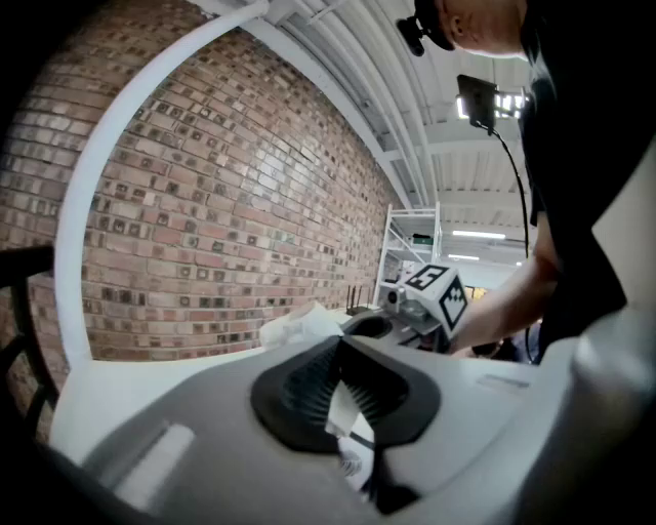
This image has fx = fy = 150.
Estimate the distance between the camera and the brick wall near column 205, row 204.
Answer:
49.0cm
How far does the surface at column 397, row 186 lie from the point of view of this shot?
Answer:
195.9cm
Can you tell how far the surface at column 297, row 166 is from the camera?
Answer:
79.6cm
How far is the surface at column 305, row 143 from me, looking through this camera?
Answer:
81.0cm
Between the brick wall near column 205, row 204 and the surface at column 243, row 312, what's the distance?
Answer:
49.9cm
